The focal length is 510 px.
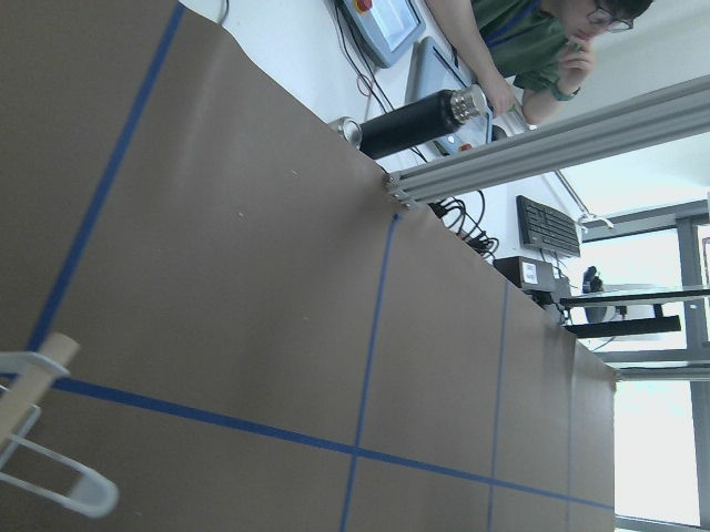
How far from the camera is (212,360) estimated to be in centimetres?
51.2

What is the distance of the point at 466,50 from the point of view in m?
1.224

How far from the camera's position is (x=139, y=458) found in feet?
1.457

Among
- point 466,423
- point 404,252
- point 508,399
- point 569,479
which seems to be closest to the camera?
point 404,252

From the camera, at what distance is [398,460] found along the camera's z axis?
71.7 centimetres

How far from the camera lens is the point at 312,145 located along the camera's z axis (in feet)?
2.181

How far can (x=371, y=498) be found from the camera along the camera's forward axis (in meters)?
0.663

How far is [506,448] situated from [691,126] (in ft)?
2.147

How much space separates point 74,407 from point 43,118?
237 millimetres

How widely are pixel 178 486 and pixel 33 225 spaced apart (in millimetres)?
258

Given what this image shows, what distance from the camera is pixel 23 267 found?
1.299 feet

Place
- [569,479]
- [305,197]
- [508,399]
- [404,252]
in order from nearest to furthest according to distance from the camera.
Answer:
[305,197]
[404,252]
[508,399]
[569,479]

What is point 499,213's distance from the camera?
133.9 centimetres

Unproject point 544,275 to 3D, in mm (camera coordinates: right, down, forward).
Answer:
(488, 19, 1331)

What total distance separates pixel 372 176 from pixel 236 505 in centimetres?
46.7

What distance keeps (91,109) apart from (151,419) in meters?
0.280

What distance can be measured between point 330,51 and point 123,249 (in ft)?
1.753

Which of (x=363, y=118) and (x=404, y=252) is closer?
(x=404, y=252)

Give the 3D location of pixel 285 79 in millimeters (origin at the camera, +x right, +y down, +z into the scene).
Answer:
(-102, -278, 756)

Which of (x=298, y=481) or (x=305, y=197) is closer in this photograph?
(x=298, y=481)

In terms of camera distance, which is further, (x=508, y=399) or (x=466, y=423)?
(x=508, y=399)

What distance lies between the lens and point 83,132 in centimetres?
44.5

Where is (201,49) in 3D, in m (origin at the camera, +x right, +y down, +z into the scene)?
(-0.164, -0.234, 0.549)
